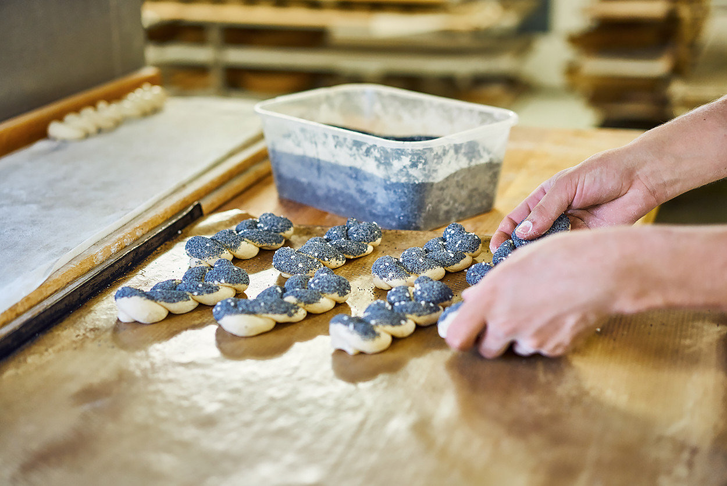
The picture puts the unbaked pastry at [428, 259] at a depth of 30.8 inches.
